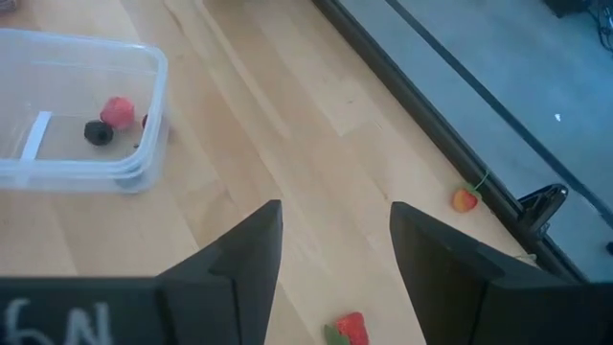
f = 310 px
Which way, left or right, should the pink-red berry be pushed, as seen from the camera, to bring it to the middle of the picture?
right
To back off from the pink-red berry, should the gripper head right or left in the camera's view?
right
